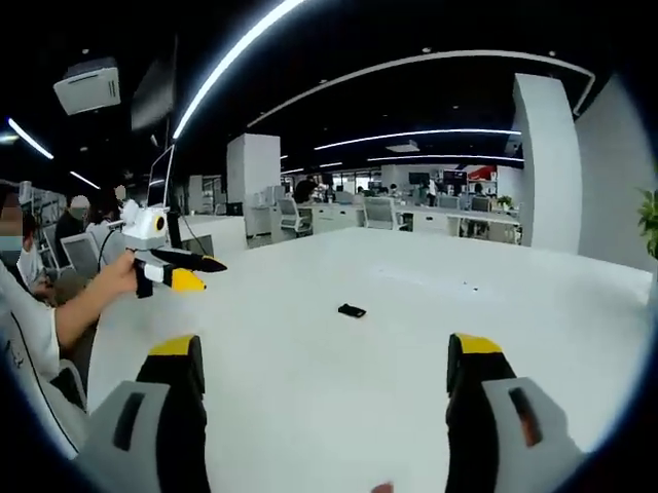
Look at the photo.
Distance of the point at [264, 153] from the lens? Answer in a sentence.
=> The estimated depth of the point at [264, 153] from the camera is 16.4 ft.
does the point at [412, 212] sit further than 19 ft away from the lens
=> no
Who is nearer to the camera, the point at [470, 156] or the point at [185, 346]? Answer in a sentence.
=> In the depth comparison of the point at [470, 156] and the point at [185, 346], the closer one is the point at [185, 346].
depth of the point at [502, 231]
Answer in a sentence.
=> The camera sees the point at [502, 231] at a depth of 9.3 ft.
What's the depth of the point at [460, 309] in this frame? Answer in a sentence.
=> From the viewpoint of this photo, the point at [460, 309] is 1.0 ft away.
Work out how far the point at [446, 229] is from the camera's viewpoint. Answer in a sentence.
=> The estimated depth of the point at [446, 229] from the camera is 7.6 ft.
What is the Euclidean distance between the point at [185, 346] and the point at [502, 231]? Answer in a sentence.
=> The direct distance between the point at [185, 346] and the point at [502, 231] works out to 13.5 ft.
